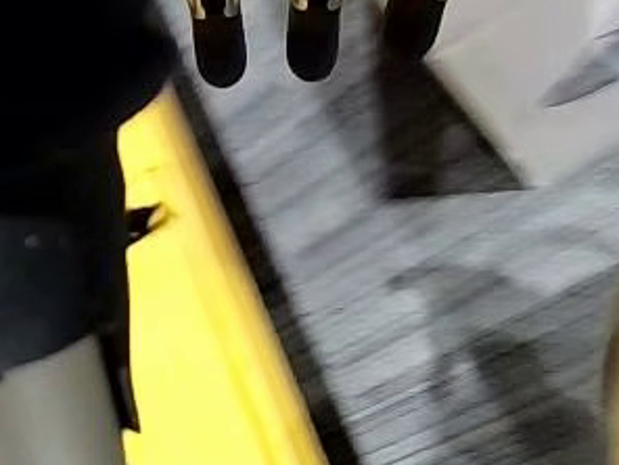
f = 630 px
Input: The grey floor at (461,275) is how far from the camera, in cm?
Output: Approximately 57.5 centimeters.
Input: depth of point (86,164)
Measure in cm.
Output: Approximately 6.1 centimeters.
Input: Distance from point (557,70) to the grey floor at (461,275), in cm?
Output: Approximately 27.6 centimeters.
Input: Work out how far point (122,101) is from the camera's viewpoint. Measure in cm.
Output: Approximately 5.9 centimeters.
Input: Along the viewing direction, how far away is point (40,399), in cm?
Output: Approximately 6.7 centimeters.
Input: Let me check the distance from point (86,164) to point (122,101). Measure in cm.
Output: Approximately 0.7 centimeters.
